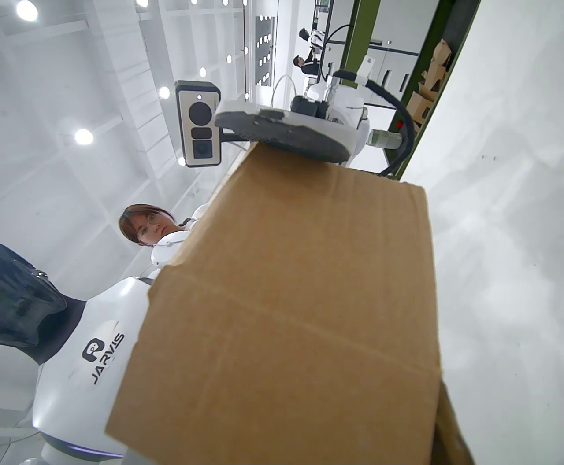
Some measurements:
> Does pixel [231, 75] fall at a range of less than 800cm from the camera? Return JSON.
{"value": true}
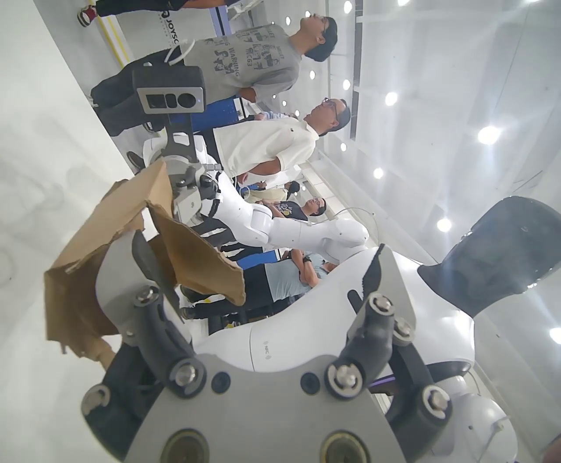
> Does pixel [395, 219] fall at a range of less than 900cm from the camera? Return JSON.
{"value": true}
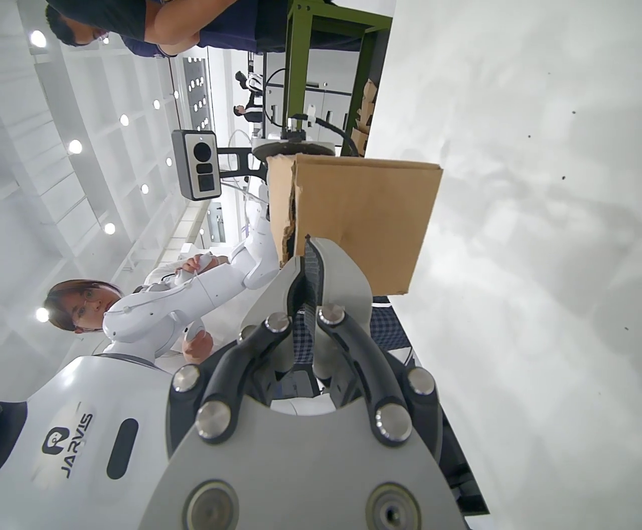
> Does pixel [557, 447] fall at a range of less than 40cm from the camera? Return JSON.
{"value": true}
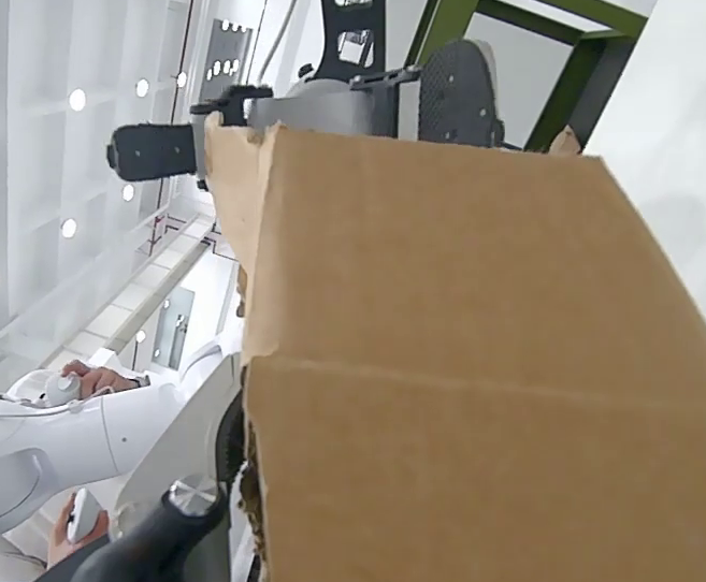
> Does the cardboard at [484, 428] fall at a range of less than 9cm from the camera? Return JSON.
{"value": true}
